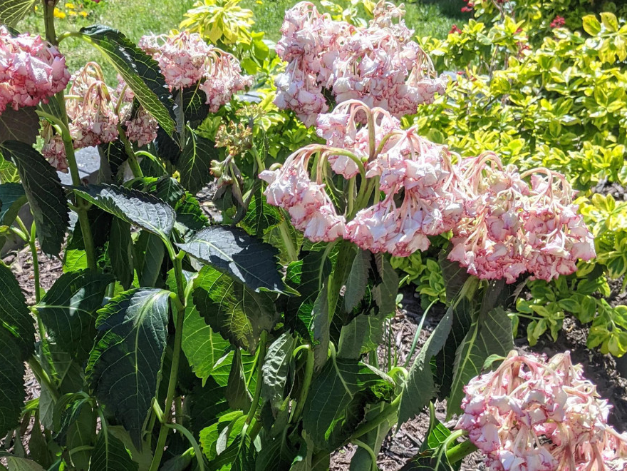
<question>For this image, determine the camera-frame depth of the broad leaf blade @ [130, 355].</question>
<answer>109.1 cm from the camera.</answer>
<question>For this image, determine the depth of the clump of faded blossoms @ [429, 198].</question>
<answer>97.7 cm from the camera.</answer>
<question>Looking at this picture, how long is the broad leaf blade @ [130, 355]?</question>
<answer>13.8 cm, roughly.</answer>
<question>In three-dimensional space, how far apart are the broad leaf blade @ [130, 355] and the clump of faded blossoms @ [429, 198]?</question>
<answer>It comes to 30.9 cm.</answer>
